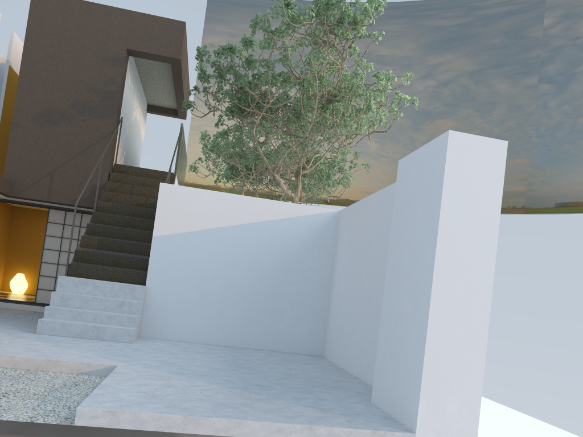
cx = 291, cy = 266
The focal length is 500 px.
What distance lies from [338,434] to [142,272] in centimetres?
495

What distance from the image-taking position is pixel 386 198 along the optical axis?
226 inches

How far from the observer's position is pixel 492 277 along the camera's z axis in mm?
3769

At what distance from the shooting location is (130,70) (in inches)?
393

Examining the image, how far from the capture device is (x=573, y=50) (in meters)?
17.7

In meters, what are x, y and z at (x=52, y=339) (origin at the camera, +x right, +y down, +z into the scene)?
(-2.80, 0.87, 5.90)

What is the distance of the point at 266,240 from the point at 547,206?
13.9 metres

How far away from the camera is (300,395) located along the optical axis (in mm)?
4466

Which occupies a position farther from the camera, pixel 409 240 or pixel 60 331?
pixel 60 331

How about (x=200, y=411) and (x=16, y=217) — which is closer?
(x=200, y=411)

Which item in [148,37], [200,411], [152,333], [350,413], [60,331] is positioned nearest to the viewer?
[200,411]

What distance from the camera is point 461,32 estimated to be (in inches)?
794

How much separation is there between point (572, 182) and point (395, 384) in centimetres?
1627

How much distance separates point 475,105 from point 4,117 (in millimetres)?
16257

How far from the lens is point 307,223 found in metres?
7.65

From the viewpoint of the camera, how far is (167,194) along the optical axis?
730 centimetres

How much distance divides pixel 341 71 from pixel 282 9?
187cm

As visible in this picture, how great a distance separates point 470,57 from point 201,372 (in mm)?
19310

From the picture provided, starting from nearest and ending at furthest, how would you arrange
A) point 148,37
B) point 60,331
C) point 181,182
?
point 60,331
point 148,37
point 181,182

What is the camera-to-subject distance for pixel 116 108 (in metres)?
9.26

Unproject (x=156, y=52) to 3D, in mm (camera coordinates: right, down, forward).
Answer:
(-2536, -4014, 9427)

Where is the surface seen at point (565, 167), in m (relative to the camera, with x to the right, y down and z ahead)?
(9.51, -3.44, 17.47)

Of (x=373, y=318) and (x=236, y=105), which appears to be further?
(x=236, y=105)
